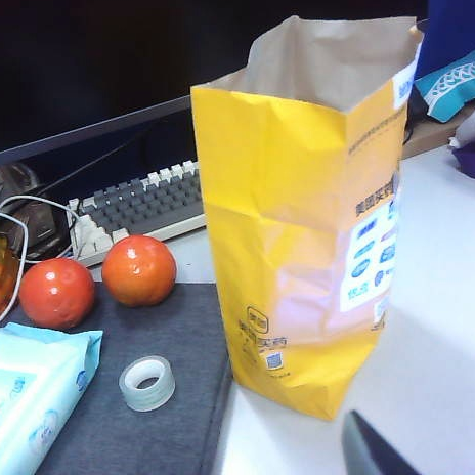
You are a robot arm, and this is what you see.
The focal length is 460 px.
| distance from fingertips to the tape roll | 0.34 m |
